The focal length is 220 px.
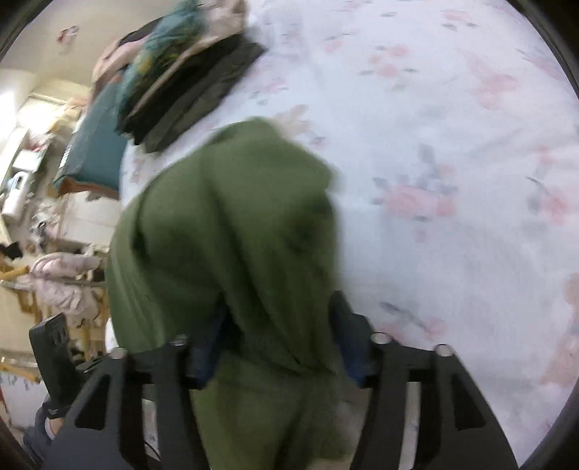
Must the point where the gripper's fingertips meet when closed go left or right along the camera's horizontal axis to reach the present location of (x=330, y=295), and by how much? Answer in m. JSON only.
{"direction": "right", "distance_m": 0.024}

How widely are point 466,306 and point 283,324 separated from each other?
0.101 m

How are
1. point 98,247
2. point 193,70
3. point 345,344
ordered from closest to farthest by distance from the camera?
point 345,344, point 193,70, point 98,247

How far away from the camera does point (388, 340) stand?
0.072 meters

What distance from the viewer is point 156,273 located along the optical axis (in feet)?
0.328

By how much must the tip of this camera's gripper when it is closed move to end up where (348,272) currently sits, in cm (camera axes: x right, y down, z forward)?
(4.2, -1.6, 0.6)

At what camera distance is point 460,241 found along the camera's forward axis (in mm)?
94

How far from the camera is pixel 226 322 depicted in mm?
98

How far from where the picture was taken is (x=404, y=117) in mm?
120

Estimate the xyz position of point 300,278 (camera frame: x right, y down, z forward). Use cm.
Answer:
(0.9, 1.7, 9.8)

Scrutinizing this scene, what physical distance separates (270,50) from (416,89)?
0.231 meters

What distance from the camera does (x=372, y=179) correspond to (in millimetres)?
134

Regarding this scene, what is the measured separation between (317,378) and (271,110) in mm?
242

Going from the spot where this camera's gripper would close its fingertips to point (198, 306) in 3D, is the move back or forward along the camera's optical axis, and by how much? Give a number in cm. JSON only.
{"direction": "back", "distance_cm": 2.4}

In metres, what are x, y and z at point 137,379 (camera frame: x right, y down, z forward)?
(-0.056, 0.054, 0.060)

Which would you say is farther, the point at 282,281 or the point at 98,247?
the point at 98,247

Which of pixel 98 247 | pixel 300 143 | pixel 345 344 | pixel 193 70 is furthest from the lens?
pixel 98 247

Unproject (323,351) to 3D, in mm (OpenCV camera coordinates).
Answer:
(23, 60, 108)

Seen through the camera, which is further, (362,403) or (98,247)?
(98,247)

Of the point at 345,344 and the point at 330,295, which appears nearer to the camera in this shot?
the point at 345,344

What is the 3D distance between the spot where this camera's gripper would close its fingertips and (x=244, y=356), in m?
0.040

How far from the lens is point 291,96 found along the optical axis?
194 mm

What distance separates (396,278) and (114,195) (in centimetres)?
60.0

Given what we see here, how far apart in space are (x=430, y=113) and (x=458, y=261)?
3.87 inches

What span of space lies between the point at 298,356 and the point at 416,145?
145 millimetres

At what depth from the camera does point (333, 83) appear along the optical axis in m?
0.162

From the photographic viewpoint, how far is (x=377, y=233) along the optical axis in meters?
0.128
